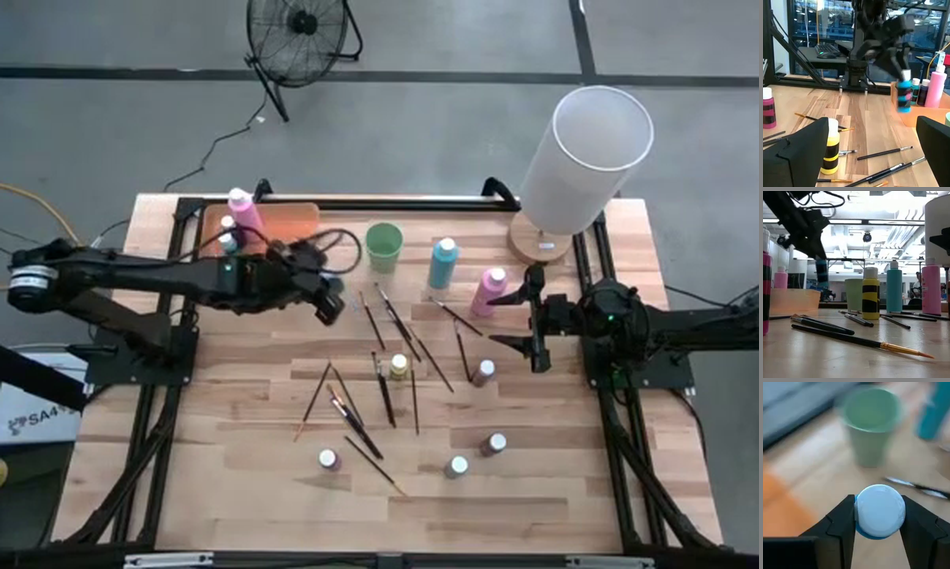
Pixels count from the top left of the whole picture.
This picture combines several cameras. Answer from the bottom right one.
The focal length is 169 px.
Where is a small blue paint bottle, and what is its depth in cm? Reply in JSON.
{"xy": [880, 511], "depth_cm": 8.7}
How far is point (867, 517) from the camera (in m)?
0.086
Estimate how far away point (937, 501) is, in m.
0.267
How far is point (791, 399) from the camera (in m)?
1.631
